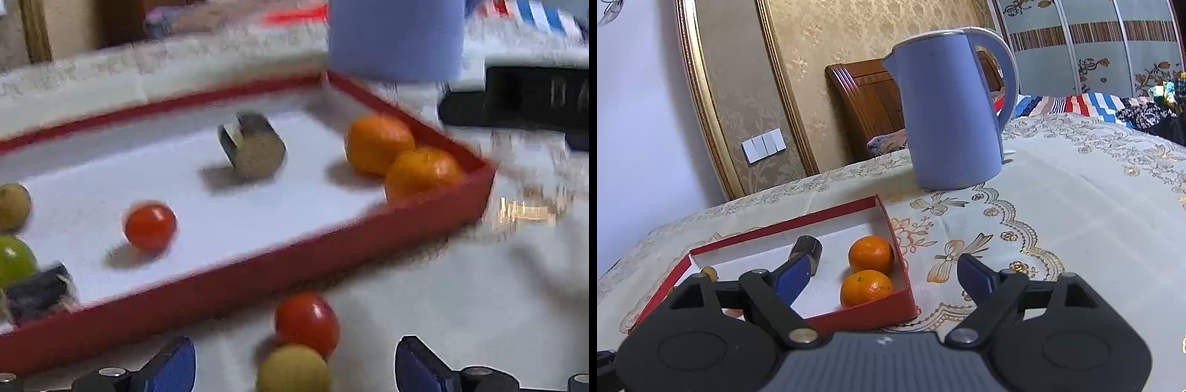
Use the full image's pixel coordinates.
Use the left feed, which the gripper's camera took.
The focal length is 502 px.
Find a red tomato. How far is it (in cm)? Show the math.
Location: (149, 225)
Opposite edges: (122, 229), (177, 229)
Apparent size = 177 - 122 = 55 px
Actual size ≈ 2.8 cm
Depth = focal length × actual size / apparent size = 502 × 2.8 / 55 = 25.6 cm
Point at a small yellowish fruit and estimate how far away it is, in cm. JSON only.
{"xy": [9, 206], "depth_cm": 25.9}
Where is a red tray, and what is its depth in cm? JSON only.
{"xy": [195, 292], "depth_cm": 19.7}
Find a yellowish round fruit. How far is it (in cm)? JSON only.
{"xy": [293, 384], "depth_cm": 16.7}
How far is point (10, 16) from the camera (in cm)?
87.6
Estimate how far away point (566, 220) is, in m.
0.275
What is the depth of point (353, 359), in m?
0.198
